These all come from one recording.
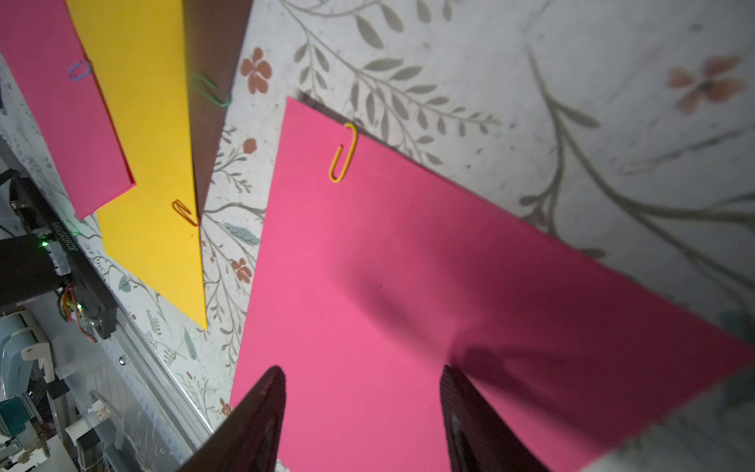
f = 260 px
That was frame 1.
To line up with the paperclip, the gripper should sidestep left.
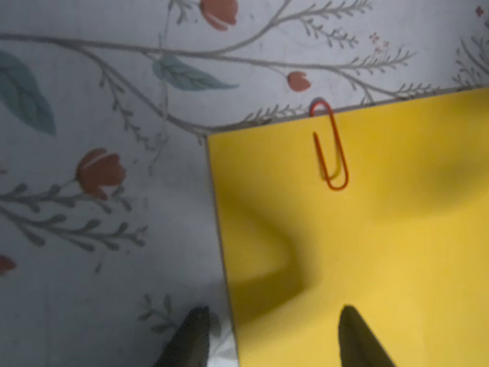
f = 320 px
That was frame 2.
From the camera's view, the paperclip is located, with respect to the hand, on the right.
